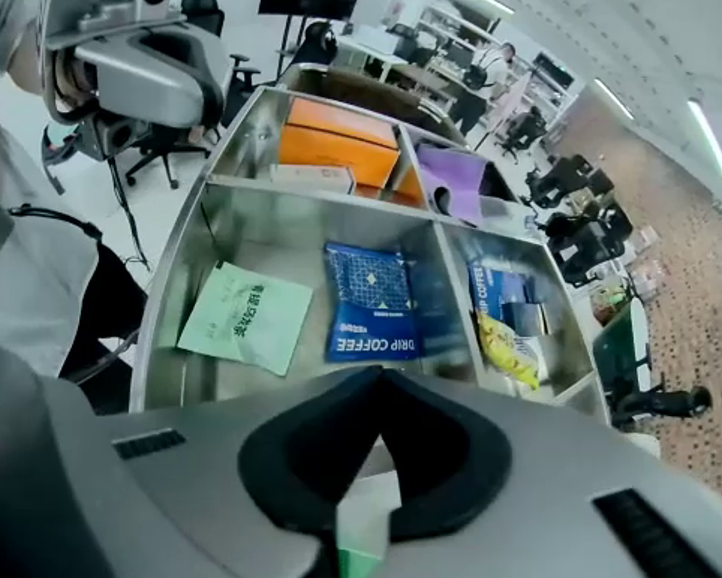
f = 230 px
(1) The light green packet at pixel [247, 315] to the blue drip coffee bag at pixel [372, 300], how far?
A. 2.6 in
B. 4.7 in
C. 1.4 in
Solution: B
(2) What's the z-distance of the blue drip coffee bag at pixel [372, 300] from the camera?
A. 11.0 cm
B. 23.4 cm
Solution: B
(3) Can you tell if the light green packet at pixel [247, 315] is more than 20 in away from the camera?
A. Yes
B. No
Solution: B
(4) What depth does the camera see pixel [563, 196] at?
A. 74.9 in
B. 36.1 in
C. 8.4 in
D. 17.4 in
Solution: A
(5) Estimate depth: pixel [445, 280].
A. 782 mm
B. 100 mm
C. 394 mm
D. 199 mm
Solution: D
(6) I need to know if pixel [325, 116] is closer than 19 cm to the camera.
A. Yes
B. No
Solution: B
